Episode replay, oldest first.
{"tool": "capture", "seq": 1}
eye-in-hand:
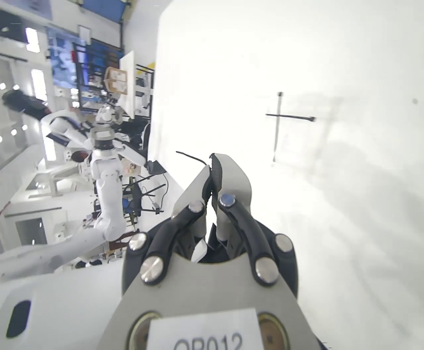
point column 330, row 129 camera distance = 0.179m
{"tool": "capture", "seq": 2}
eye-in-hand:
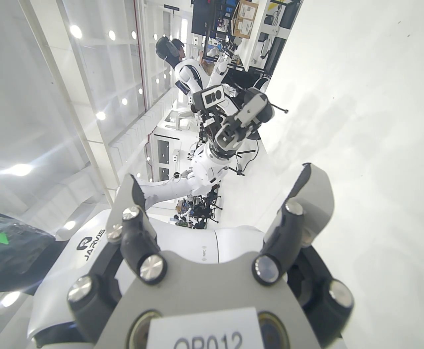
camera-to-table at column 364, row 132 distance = 0.192m
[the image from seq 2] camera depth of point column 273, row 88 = 0.495m
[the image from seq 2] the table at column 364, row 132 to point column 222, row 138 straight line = 0.196m
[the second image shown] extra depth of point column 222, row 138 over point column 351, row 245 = 0.097m
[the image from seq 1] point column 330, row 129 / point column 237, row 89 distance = 0.179m
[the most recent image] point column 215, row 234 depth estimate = 0.479m
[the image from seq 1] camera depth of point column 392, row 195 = 0.143m
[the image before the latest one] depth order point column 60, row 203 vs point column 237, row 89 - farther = point column 60, row 203
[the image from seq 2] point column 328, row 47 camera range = 0.280m
